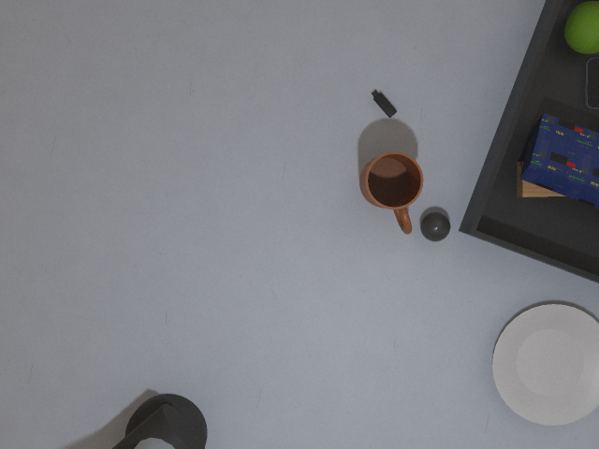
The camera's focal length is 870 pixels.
How much distance separates the camera from the spot at pixel x=246, y=42?
Answer:
About 1.168 metres.
From where this photo was taken, how far away is the plug at x=384, y=104?
Answer:
About 1.162 metres.
At what distance from the camera does the spot at pixel x=458, y=365 appear?
Answer:
About 1.183 metres.
What is the distance between the camera and the plate at x=549, y=365?
Answer:
About 1.179 metres.
Camera distance of the mug at x=392, y=184?
Answer:
About 1.170 metres.
distance camera the ball at x=435, y=226
Answer:
About 1.136 metres.
camera to the spot at pixel x=227, y=197 distance pls
Answer:
About 1.175 metres.
Need depth of the spot at pixel x=534, y=331 from the camera.
Answer:
About 1.176 metres.
